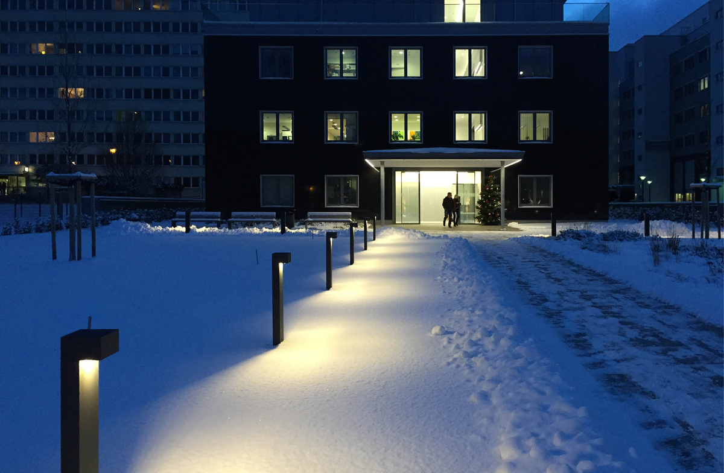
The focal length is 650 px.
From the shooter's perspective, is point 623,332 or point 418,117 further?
point 418,117

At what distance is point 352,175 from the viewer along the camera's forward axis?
37406 mm

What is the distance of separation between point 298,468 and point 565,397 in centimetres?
213

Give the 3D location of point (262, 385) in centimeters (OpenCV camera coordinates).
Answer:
(-79, 118, 512)

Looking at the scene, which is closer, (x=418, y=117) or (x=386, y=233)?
(x=386, y=233)

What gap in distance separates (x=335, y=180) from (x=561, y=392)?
33.1 m

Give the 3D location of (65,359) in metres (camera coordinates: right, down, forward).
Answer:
(-1.30, 0.54, 2.83)

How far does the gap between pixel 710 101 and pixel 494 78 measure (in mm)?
51773

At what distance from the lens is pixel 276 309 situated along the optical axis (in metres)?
6.57

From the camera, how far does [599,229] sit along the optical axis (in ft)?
90.0

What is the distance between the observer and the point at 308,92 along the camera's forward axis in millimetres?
37125

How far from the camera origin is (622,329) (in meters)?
7.28

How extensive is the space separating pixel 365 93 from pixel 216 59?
8.75 m

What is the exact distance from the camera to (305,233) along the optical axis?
80.3 feet

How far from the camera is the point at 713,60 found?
75.2 metres

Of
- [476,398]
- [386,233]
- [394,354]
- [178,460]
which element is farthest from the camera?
[386,233]

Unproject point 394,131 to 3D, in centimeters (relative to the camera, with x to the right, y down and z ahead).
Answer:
(187, -608, 3738)

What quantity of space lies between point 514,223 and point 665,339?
90.8 ft

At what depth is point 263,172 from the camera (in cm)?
3738

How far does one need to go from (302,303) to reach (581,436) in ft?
18.7

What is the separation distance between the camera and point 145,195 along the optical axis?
6134 centimetres

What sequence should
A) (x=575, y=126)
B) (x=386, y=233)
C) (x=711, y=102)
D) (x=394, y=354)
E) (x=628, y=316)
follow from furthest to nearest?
(x=711, y=102), (x=575, y=126), (x=386, y=233), (x=628, y=316), (x=394, y=354)

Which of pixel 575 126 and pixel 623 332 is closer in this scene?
pixel 623 332
